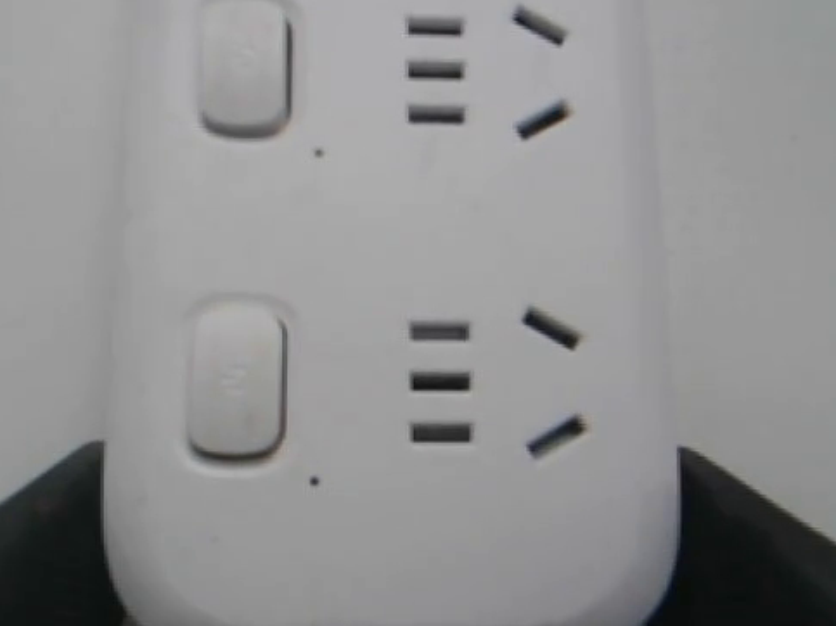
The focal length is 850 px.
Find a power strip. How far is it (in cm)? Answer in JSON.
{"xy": [392, 434], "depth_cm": 9.3}
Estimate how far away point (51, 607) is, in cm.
7.5
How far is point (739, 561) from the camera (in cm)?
9.0
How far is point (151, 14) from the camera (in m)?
0.106
